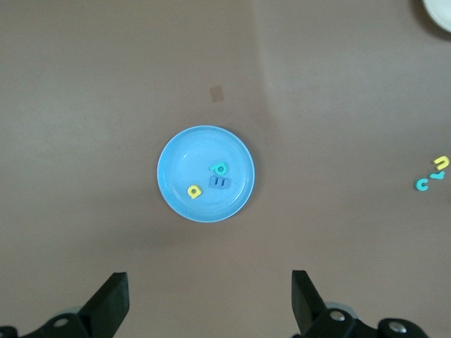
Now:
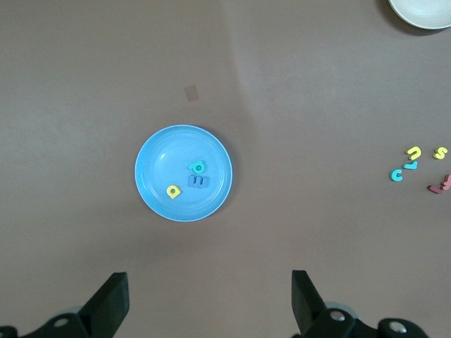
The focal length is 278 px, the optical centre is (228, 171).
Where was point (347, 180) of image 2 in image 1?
[370, 187]
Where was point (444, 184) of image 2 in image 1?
out of view
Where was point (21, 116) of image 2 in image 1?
[48, 111]
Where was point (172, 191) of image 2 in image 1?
[193, 191]
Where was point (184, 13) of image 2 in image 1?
[212, 13]
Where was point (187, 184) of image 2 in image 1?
[208, 184]
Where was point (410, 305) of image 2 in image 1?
[429, 317]
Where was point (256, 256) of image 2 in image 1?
[274, 260]
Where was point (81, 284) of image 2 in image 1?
[100, 278]
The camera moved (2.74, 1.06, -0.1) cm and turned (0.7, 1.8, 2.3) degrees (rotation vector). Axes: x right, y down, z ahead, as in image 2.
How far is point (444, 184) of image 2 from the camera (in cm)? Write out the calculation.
In image 1: out of view, so can't triangulate
Depth by eye ≈ 57.3 cm
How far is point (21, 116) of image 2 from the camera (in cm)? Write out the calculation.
In image 1: (48, 111)
Lens distortion: small
Corrected for the turn = (48, 111) rotated by (-0.7, -1.8, -2.3) degrees = (34, 121)
Disparity in x = 34 - 21 = 13 px
Pixels from centre = 34 - 228 = -194 px
Depth = (focal length · move right - pixels from centre · move ahead) / disparity = (278 · 2.74 - (-194) · (-0.1)) / 13 = (761.72 - 19.4) / 13 = 742.32 / 13 = 57.1 cm
